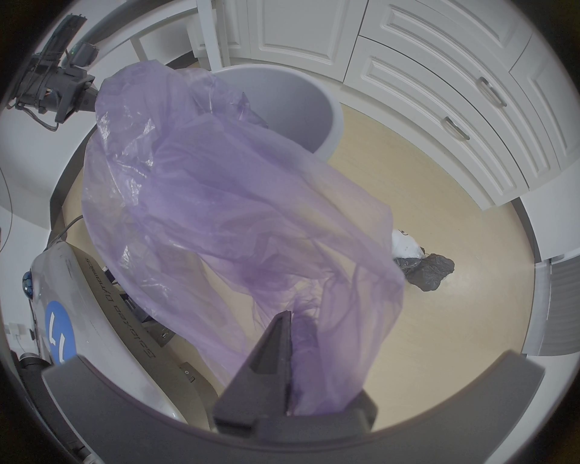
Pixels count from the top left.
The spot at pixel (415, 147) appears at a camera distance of 45 centimeters.
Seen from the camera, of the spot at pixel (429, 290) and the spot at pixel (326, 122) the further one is the spot at pixel (429, 290).
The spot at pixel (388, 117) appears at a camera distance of 42 centimeters.
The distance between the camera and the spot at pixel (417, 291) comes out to 32 centimeters.
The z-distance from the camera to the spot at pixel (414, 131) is 40 centimeters.
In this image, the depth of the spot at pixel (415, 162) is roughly 43 centimeters.
